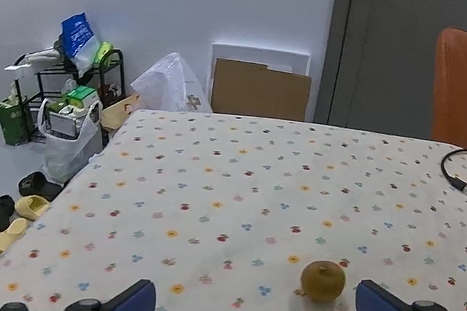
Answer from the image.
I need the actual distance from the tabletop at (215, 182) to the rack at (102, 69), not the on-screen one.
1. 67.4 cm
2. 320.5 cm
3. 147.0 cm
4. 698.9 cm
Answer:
3. 147.0 cm
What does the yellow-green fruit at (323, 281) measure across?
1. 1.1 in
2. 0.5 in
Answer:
1. 1.1 in
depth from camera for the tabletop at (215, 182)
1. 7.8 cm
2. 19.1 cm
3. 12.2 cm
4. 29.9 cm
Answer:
4. 29.9 cm
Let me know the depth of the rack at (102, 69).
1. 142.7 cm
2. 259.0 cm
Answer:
1. 142.7 cm
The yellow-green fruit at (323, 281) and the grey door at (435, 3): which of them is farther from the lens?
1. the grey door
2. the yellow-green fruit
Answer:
1. the grey door
